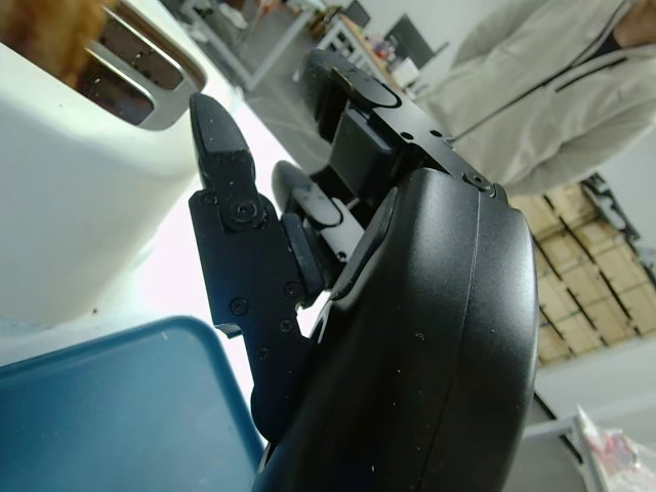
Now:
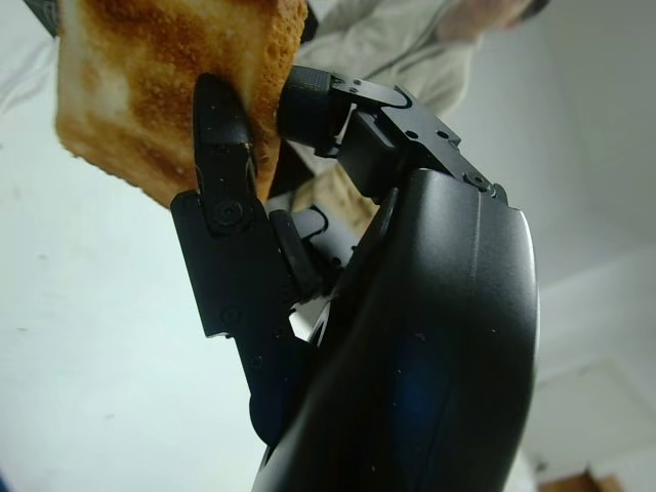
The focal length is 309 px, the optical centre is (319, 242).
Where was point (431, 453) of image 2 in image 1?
on the gripper
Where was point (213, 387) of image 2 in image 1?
hidden
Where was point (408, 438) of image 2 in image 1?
on the gripper
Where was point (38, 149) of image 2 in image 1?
hidden
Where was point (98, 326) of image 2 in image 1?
hidden
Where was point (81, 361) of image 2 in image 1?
hidden
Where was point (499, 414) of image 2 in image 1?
on the gripper
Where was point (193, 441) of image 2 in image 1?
hidden
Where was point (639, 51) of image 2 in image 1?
out of view
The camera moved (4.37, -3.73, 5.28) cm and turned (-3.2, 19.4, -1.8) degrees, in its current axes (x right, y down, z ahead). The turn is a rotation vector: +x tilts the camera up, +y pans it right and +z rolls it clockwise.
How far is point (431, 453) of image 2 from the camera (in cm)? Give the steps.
Same point in image 1: it moves with the camera, so can't triangulate
Estimated depth ≈ 4.8 cm
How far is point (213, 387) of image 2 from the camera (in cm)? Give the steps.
Same point in image 1: hidden, so can't triangulate
Estimated depth ≈ 37.4 cm
